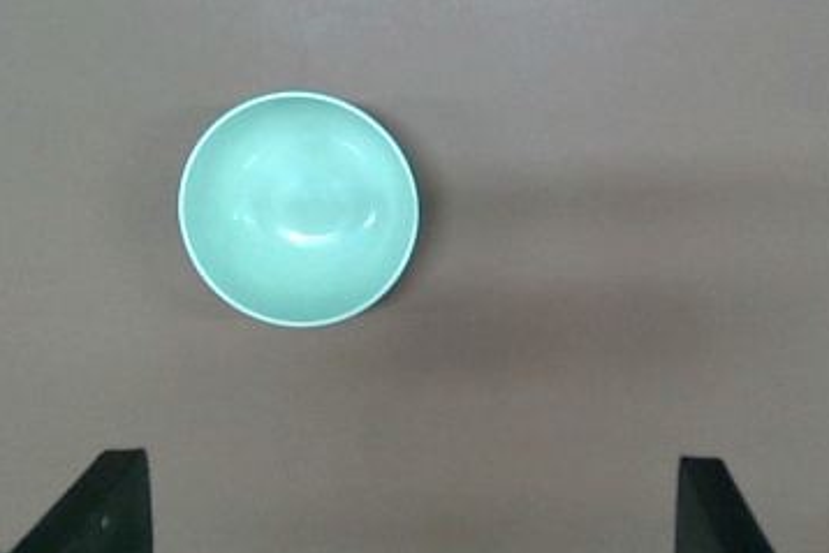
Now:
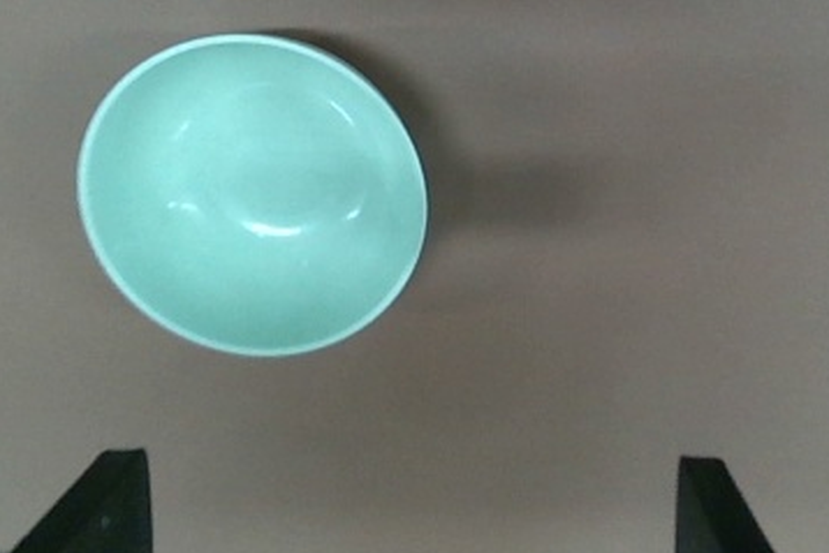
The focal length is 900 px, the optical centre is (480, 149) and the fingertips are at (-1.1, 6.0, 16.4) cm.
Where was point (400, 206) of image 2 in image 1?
[401, 215]
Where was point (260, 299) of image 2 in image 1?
[299, 285]
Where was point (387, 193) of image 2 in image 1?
[391, 209]
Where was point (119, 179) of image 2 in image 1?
[205, 196]
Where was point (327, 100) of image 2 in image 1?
[349, 146]
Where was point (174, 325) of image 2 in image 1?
[237, 303]
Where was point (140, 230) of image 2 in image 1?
[217, 234]
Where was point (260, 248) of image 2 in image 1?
[300, 250]
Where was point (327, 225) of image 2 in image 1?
[348, 232]
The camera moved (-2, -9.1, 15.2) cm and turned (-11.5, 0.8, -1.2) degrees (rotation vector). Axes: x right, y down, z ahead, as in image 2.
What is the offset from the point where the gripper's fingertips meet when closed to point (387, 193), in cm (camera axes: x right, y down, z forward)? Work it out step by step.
Match in image 1: (391, 209)
Lens distortion: small
Corrected for the turn = (391, 209) rotated by (11.5, -0.8, 1.2) degrees = (378, 25)
Shift in y = 25 - 193 = -168 px
Pixels from centre = 25 - 149 = -124 px
Depth = (focal length * move down - pixels from centre * move ahead) / shift = (900 * (-9.1) - (-124) * 15.2) / (-168) = (-8190 - (-1884.8)) / (-168) = -6305.2 / (-168) = 37.5 cm
Right of the camera = (x - centre x) * depth / focal length = (387 - 480) * 37.5 / 900 = -3.9 cm
Down from the camera = (y - centre y) * depth / focal length = (193 - 149) * 37.5 / 900 = 1.8 cm
From the fingertips = (right, down, depth) - fingertips = (-3.9, 1.8, 37.5) - (-1.1, 6.0, 16.4) = (-2.8, -4.2, 21.1) cm
If I closed now, would that point be between the fingertips? no
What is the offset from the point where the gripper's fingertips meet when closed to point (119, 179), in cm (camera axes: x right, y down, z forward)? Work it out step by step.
Match in image 1: (205, 196)
Lens distortion: small
Corrected for the turn = (205, 196) rotated by (11.5, -0.8, 1.2) degrees = (189, 8)
Shift in y = 8 - 179 = -171 px
Pixels from centre = 8 - 149 = -141 px
Depth = (focal length * move down - pixels from centre * move ahead) / shift = (900 * (-9.1) - (-141) * 15.2) / (-171) = (-8190 - (-2143.2)) / (-171) = -6046.8 / (-171) = 35.4 cm
Right of the camera = (x - centre x) * depth / focal length = (119 - 480) * 35.4 / 900 = -14.2 cm
Down from the camera = (y - centre y) * depth / focal length = (179 - 149) * 35.4 / 900 = 1.2 cm
From the fingertips = (right, down, depth) - fingertips = (-14.2, 1.2, 35.4) - (-1.1, 6.0, 16.4) = (-13.1, -4.8, 19.0) cm
If I closed now, would that point be between the fingertips? no
